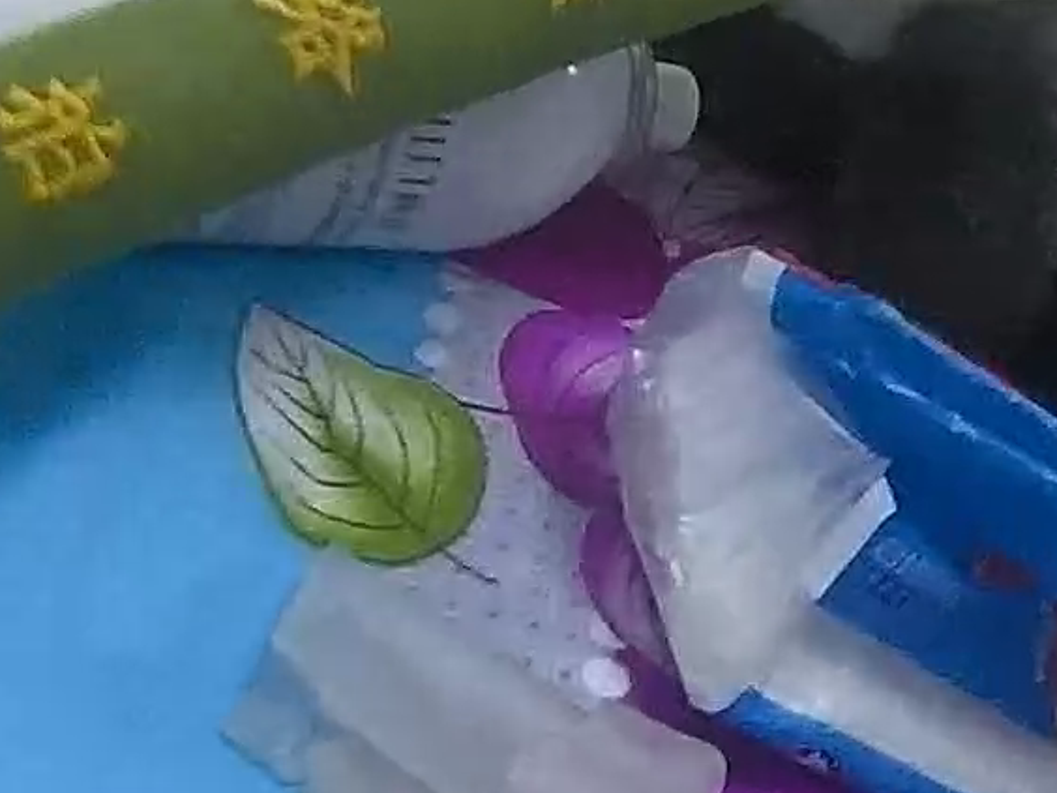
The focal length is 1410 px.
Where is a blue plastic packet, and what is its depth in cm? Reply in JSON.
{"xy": [939, 593], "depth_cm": 21.5}
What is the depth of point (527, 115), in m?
0.214
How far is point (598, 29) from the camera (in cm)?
18.5
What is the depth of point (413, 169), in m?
0.207
